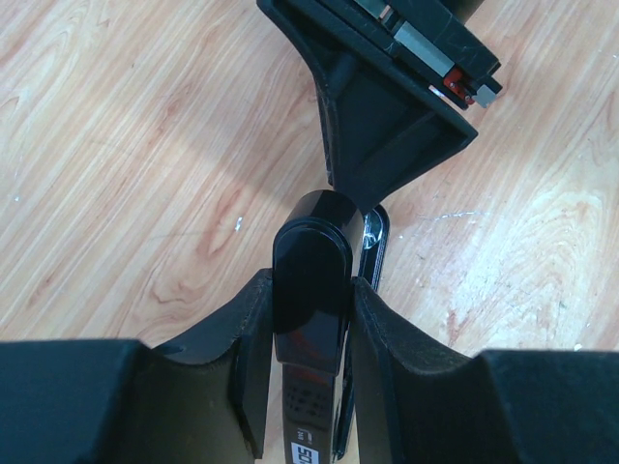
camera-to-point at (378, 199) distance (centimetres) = 19.4
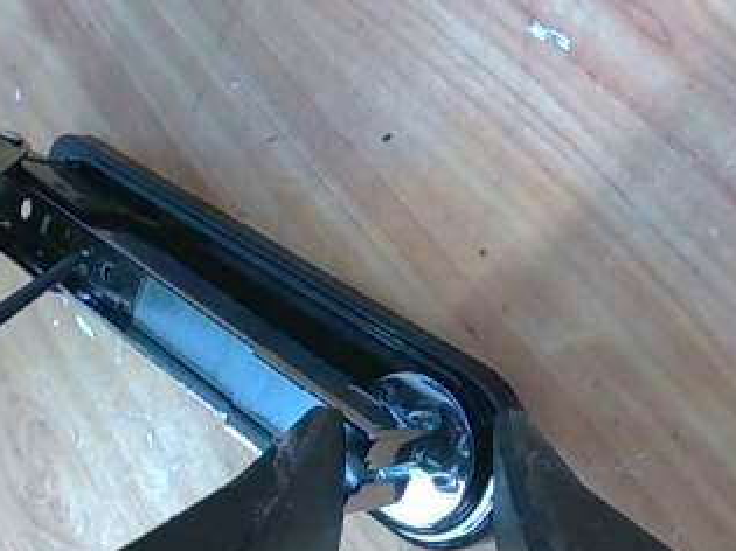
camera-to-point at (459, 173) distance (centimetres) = 17.3
